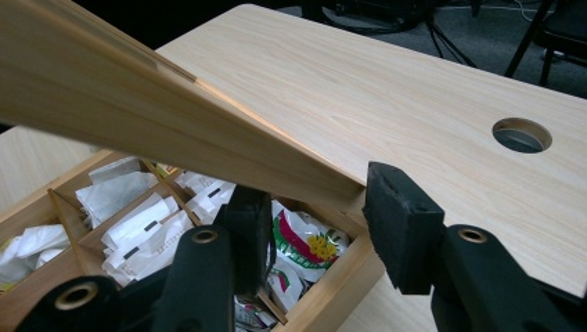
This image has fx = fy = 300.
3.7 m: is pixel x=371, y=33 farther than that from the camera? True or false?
false
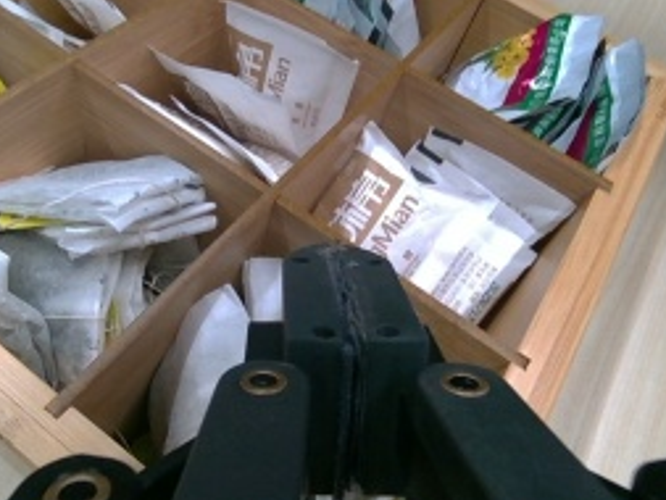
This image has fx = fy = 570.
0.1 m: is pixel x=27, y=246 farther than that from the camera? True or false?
true
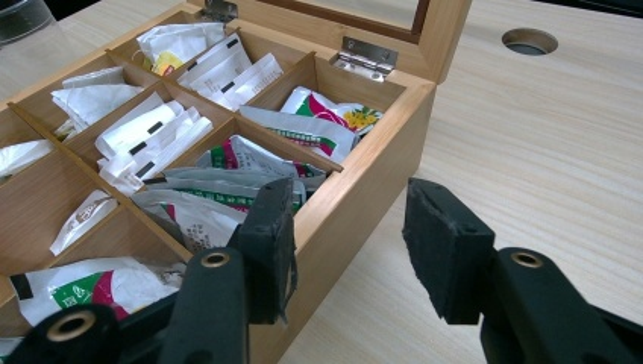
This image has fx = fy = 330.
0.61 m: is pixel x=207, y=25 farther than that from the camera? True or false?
false
